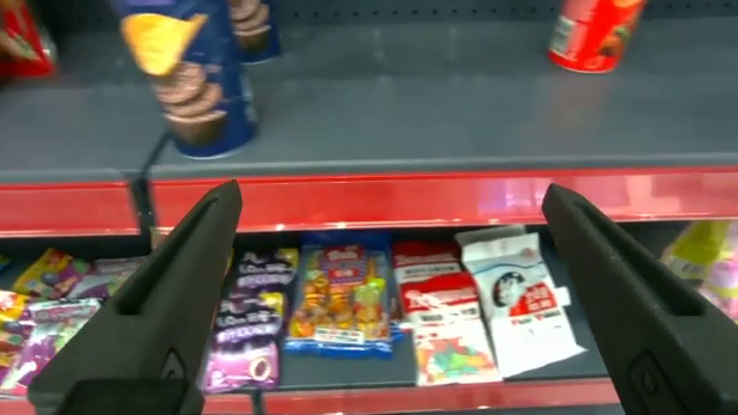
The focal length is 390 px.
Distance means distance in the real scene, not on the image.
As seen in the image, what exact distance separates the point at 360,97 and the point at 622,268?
30.2 cm

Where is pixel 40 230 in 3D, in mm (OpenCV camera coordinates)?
(-251, 17, 294)

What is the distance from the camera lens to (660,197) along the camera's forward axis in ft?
0.962

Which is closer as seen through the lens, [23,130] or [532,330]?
[23,130]

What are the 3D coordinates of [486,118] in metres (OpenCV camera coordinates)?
(0.099, -0.075, 0.333)

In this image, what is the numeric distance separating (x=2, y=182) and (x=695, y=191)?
0.514 metres

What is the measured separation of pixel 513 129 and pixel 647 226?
667 millimetres

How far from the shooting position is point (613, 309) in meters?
0.093

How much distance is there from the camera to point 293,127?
324 mm

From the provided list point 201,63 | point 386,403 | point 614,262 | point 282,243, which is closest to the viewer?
point 614,262

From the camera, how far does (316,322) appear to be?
61.4cm

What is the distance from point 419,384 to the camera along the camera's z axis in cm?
58.1

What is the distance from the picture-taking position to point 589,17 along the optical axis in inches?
14.59

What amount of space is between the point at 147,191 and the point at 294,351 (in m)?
0.389

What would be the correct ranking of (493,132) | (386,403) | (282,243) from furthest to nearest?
(282,243), (386,403), (493,132)

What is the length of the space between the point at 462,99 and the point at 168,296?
0.326 m

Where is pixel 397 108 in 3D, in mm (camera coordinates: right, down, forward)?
(25, -88, 348)

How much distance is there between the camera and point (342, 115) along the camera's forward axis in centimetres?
33.9

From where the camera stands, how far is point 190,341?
0.087 metres

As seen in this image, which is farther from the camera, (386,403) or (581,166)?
(386,403)

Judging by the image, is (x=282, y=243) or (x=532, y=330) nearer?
(x=532, y=330)

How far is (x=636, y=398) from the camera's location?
84 mm

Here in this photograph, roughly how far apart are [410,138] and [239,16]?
22.1cm
